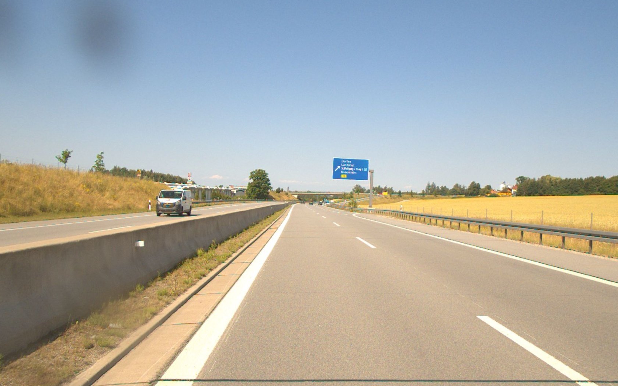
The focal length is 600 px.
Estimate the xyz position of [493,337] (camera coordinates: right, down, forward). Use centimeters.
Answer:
(209, 156, 669)

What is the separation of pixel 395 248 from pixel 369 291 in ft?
31.6

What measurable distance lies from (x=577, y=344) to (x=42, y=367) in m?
5.42

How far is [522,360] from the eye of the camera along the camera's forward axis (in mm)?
5758

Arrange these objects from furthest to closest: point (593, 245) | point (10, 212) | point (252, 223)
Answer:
point (10, 212) > point (252, 223) > point (593, 245)

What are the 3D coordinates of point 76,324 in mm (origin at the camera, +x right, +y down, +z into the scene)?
(-2647, 1421, 6801)

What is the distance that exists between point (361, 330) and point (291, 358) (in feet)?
5.05

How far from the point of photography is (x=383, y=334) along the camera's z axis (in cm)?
690

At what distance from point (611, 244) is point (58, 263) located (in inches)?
791

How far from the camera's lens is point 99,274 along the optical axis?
8.29 metres

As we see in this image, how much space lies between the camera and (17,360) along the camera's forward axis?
5429 millimetres

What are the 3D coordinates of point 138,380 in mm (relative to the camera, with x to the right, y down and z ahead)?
(-1507, 1577, 5263)

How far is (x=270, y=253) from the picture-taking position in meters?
17.3

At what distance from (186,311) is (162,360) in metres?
2.70

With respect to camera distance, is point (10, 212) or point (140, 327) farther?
point (10, 212)

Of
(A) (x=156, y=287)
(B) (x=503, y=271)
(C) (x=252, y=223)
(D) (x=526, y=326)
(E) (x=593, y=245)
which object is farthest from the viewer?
(C) (x=252, y=223)

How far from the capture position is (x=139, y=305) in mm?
8336

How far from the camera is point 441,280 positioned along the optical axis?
38.3 ft

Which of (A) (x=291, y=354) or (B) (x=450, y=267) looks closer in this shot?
(A) (x=291, y=354)

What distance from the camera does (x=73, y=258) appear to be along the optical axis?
741cm

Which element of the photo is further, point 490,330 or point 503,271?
point 503,271

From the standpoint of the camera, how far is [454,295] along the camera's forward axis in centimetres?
991

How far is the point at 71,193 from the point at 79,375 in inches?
2006
